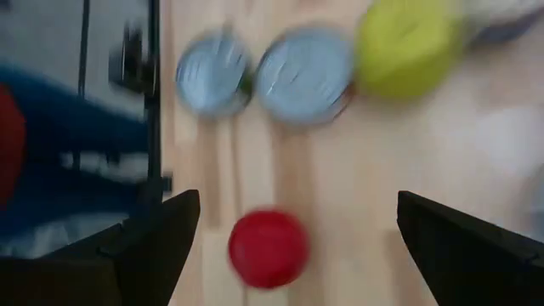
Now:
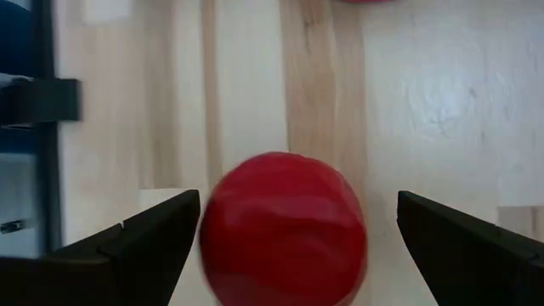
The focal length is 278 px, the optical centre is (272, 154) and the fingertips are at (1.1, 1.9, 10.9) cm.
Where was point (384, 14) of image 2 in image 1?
[321, 133]
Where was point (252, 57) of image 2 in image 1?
[256, 157]
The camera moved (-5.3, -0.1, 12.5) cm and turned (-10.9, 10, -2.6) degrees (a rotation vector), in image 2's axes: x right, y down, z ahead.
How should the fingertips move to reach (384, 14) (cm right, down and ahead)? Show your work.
In image 1: (321, 133)
Lens distortion: small
Without the rotation = (321, 133) rotated by (10.9, -10, 2.6) degrees = (275, 80)
Disparity in x = 275 - 384 = -109 px
Pixels from centre = 275 - 272 = 3 px
Depth = (focal length * move right - pixels from centre * move ahead) / disparity = (278 * (-5.3) - 3 * 12.5) / (-109) = (-1473.4 - 37.5) / (-109) = -1510.9 / (-109) = 13.9 cm
Right of the camera = (x - centre x) * depth / focal length = (384 - 272) * 13.9 / 278 = 5.6 cm
Down from the camera = (y - centre y) * depth / focal length = (14 - 154) * 13.9 / 278 = -7.0 cm
From the fingertips = (right, down, depth) - fingertips = (5.6, -7.0, 13.9) - (1.1, 1.9, 10.9) = (4.5, -8.9, 3.0) cm
Between the fingers? no
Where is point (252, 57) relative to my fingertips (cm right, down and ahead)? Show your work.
In image 1: (256, 157)
Lens distortion: small
Without the rotation = (256, 157) rotated by (10.9, -10, 2.6) degrees = (207, 101)
Disparity in x = 207 - 252 = -45 px
Pixels from centre = 207 - 272 = -65 px
Depth = (focal length * move right - pixels from centre * move ahead) / disparity = (278 * (-5.3) - (-65) * 12.5) / (-45) = (-1473.4 - (-812.5)) / (-45) = -660.9 / (-45) = 14.7 cm
Right of the camera = (x - centre x) * depth / focal length = (252 - 272) * 14.7 / 278 = -1.1 cm
Down from the camera = (y - centre y) * depth / focal length = (57 - 154) * 14.7 / 278 = -5.1 cm
From the fingertips = (right, down, depth) - fingertips = (-1.1, -5.1, 14.7) - (1.1, 1.9, 10.9) = (-2.2, -7.0, 3.8) cm
Between the fingers? no
